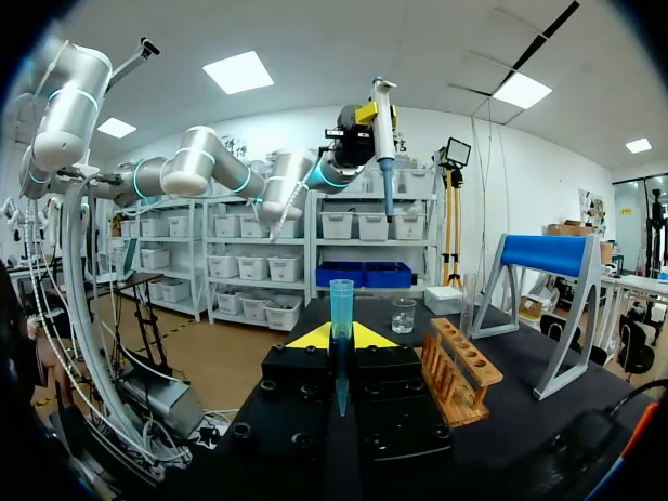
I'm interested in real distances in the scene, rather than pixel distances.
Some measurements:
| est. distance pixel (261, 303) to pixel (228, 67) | 2.35 metres. |
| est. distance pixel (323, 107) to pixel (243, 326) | 2.75 metres. |
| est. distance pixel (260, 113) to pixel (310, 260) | 2.13 metres. |
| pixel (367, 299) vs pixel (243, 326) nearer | Pixel (367, 299). |
